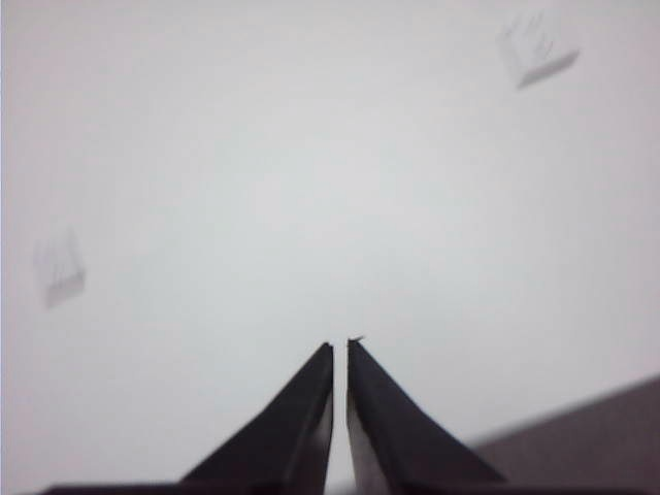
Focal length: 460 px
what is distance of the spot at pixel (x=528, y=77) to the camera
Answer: Roughly 692 mm from the viewpoint.
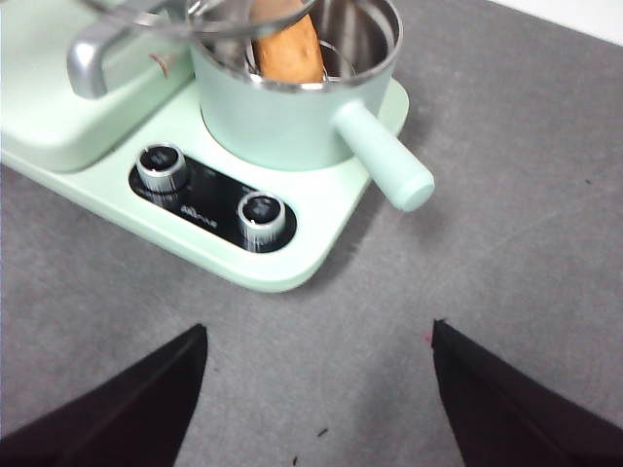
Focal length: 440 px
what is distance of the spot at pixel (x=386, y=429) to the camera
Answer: Roughly 305 mm from the viewpoint.
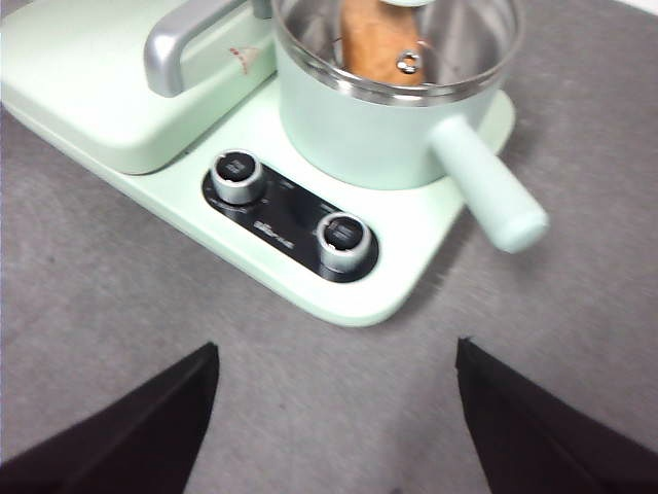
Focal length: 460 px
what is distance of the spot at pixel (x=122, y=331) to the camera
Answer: Roughly 322 mm from the viewpoint.
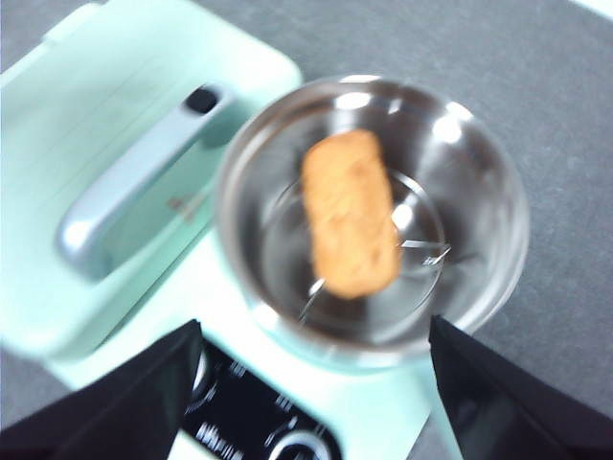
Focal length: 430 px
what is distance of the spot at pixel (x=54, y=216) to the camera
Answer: Roughly 258 mm from the viewpoint.
